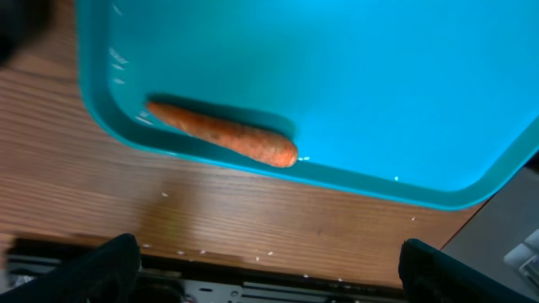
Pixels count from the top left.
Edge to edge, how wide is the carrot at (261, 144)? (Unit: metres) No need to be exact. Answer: 0.02 metres
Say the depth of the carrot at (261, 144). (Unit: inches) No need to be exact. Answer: 9 inches
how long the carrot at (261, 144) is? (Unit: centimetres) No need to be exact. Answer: 12 centimetres
